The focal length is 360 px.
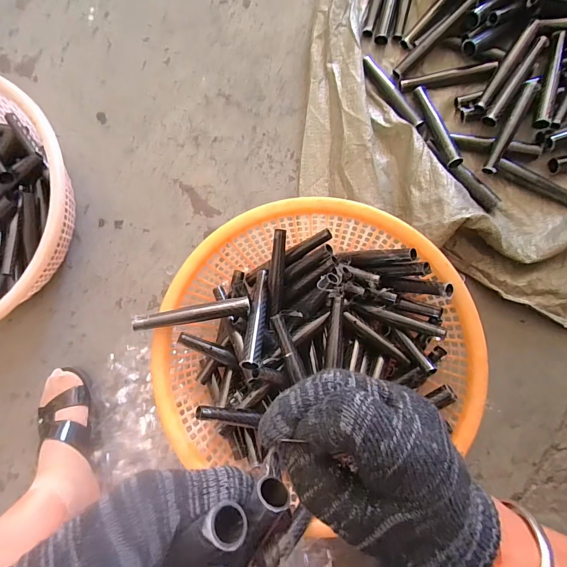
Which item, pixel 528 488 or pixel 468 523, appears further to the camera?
pixel 528 488

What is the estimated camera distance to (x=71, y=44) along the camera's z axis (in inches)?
25.85

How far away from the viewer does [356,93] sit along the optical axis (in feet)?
1.853

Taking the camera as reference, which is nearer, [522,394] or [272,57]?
[522,394]

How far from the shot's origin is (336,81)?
0.581 metres

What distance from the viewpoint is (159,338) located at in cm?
47.3

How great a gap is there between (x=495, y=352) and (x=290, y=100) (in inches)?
20.24

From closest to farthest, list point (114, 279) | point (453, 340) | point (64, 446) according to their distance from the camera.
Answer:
point (453, 340)
point (64, 446)
point (114, 279)

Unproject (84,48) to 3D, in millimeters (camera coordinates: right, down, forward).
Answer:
(-359, -424, 654)

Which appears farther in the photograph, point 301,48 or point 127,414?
point 301,48

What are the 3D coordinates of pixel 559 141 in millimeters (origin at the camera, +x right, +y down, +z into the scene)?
(414, -213, 543)

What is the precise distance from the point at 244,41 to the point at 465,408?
26.39 inches

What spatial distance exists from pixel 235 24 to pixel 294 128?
22.3cm

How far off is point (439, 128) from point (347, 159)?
0.144 m

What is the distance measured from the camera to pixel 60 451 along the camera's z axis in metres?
0.511

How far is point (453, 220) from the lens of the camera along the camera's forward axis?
47.7 cm

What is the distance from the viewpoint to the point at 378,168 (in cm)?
57.6

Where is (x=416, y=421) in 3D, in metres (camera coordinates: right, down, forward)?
(0.062, 0.064, 0.169)

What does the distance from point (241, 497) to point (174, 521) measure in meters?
0.034

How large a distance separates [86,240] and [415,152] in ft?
1.826

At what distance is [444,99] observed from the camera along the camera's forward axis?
1.908 feet

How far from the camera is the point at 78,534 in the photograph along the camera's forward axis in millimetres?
165

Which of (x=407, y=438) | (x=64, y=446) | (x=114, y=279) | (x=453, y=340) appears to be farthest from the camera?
(x=114, y=279)
